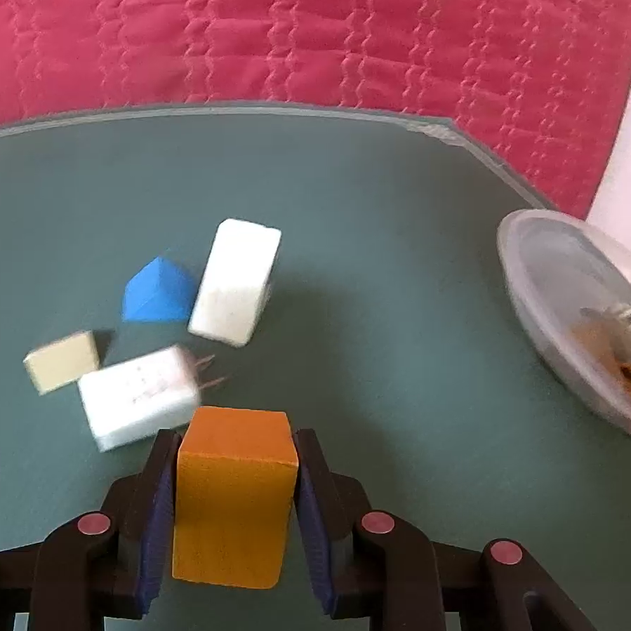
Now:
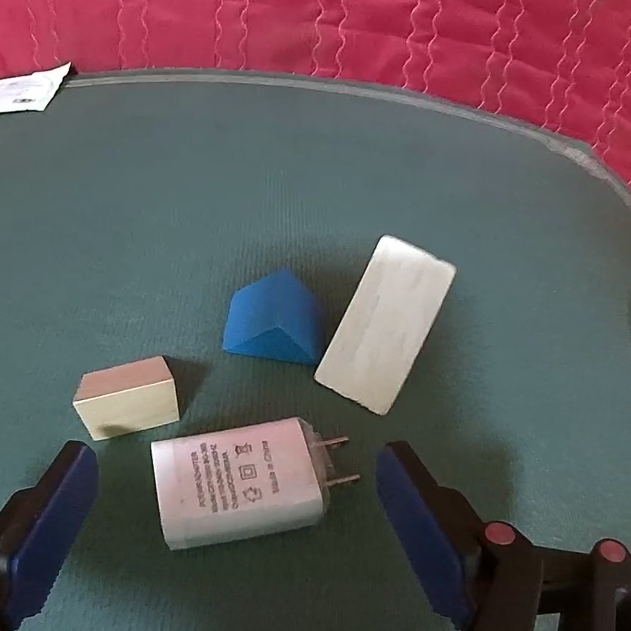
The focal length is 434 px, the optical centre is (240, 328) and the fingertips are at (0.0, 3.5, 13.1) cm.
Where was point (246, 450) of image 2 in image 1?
[138, 370]
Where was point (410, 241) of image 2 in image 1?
[248, 219]
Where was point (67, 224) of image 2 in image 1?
out of view
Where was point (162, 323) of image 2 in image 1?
[79, 311]
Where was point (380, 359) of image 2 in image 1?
[233, 309]
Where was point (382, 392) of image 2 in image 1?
[239, 331]
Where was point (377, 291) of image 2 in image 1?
[223, 260]
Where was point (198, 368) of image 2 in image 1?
[107, 333]
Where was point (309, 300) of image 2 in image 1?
[182, 276]
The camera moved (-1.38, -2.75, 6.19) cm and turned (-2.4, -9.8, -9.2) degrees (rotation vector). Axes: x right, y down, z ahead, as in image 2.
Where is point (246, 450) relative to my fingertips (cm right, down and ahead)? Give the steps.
In image 1: (138, 370)
Lens distortion: small
Corrected for the turn = (138, 370) rotated by (2.4, 9.8, 9.2) degrees = (210, 340)
Parallax in y = 340 − 450 = -110 px
Pixels from centre = 340 − 328 = 12 px
Depth = (focal length × move down − pixels from centre × move ahead) / parallax = (434 × (-2.75) − 12 × 6.19) / (-110) = (-1193.5 − 74.28) / (-110) = -1267.78 / (-110) = 11.5 cm
Right of the camera = (x − centre x) × depth / focal length = (246 − 240) × 11.5 / 434 = 0.2 cm
Down from the camera = (y − centre y) × depth / focal length = (450 − 328) × 11.5 / 434 = 3.2 cm
From the fingertips = (right, down, depth) − fingertips = (0.2, 3.2, 11.5) − (0.0, 3.5, 13.1) = (0.2, -0.3, -1.6) cm
Between the fingers? yes
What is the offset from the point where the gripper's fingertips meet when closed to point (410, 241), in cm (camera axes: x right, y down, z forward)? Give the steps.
In image 1: (248, 219)
Lens distortion: too large to triangulate
Depth ≈ 21.4 cm
Right of the camera ≈ 9.0 cm
Down from the camera ≈ -4.6 cm
From the fingertips = (right, down, depth) − fingertips = (9.0, -4.6, 21.4) − (0.0, 3.5, 13.1) = (9.0, -8.1, 8.3) cm
Between the fingers? no
